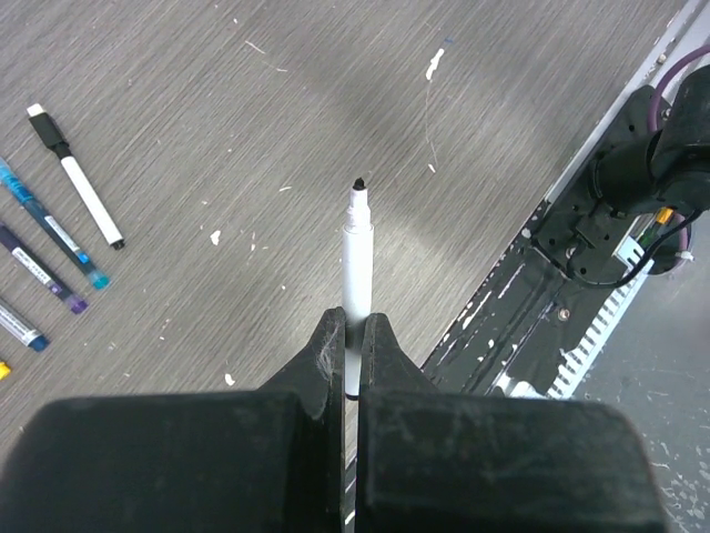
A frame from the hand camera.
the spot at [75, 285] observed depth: 30.3 cm.
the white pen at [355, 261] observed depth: 12.3 cm.
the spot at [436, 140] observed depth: 36.9 cm.
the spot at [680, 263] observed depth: 41.7 cm.
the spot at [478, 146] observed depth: 37.8 cm.
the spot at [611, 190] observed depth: 36.9 cm.
